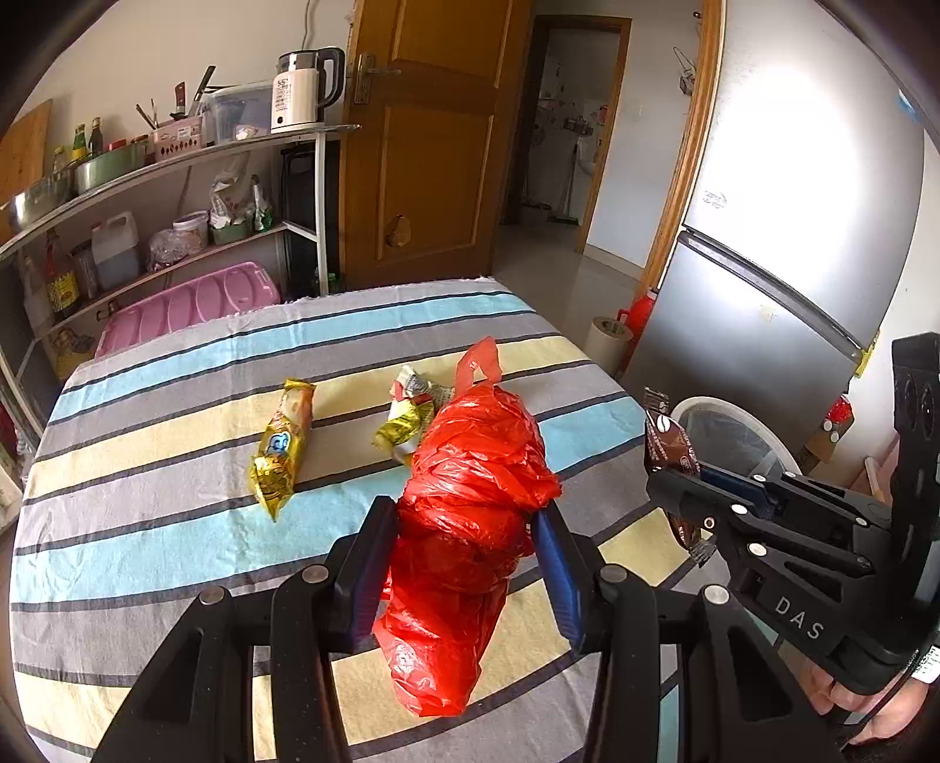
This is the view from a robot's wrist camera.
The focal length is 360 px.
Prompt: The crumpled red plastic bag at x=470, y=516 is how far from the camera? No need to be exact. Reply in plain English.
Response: The camera is separated from the crumpled red plastic bag at x=470, y=516 by 10 cm.

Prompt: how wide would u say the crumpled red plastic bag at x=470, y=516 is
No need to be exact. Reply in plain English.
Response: The real width of the crumpled red plastic bag at x=470, y=516 is roughly 4 cm.

